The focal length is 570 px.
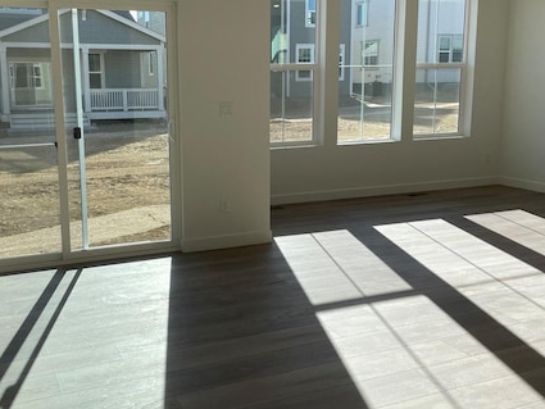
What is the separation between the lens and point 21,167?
13.1ft

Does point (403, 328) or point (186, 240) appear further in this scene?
point (186, 240)

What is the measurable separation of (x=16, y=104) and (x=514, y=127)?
5789mm

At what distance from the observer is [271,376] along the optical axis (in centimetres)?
269

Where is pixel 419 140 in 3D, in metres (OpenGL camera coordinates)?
(1.74, 0.77, -6.82)

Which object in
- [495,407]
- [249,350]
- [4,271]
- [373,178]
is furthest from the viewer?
[373,178]

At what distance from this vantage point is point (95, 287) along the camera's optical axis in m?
3.71

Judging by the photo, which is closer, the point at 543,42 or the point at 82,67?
the point at 82,67

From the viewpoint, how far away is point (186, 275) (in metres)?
3.99

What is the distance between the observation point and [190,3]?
4149 millimetres

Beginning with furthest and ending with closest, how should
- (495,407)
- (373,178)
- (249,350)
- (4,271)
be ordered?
(373,178), (4,271), (249,350), (495,407)

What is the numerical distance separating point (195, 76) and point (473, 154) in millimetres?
4237

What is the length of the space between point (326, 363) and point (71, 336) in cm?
137

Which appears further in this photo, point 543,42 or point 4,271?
point 543,42

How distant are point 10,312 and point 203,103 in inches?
80.3

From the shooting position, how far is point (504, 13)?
22.8ft

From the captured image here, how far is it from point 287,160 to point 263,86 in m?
1.72

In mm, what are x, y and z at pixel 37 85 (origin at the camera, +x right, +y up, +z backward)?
(-1698, 862, -3945)

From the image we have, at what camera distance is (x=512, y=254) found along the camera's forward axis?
14.9 feet

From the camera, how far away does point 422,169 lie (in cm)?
690

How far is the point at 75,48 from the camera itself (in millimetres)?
3988

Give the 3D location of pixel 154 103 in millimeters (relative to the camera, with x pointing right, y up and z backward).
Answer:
(-916, 786, -4300)

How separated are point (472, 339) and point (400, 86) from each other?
13.3 ft
